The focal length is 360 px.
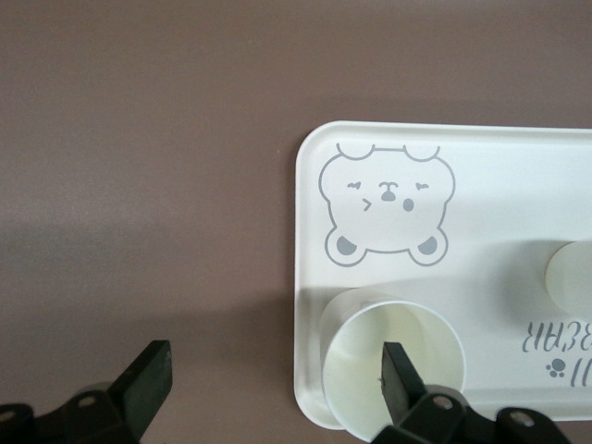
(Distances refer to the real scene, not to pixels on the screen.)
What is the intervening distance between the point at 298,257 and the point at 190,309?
0.287ft

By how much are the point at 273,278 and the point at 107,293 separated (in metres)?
0.119

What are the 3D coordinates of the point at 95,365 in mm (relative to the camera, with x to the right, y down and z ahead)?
(-146, 101, 256)

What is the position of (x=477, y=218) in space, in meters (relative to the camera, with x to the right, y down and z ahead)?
(0.137, -0.006, 0.273)

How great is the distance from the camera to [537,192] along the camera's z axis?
0.276 metres

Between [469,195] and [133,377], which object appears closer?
[133,377]

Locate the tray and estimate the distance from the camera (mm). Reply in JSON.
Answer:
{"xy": [499, 166], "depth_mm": 274}

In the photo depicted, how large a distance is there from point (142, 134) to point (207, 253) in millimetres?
97

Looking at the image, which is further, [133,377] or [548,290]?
[548,290]

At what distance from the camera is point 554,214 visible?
278 millimetres

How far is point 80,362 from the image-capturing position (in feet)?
0.836

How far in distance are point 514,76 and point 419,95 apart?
0.078 meters

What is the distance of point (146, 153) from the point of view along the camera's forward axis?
25.5 cm

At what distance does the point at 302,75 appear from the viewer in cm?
26.2

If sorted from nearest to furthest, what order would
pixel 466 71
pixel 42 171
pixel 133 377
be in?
pixel 133 377, pixel 42 171, pixel 466 71

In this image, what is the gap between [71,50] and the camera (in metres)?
0.250

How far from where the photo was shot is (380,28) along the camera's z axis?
0.266 meters

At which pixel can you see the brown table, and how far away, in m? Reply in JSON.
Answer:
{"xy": [139, 139], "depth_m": 0.255}

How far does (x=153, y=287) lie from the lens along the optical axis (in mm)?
257
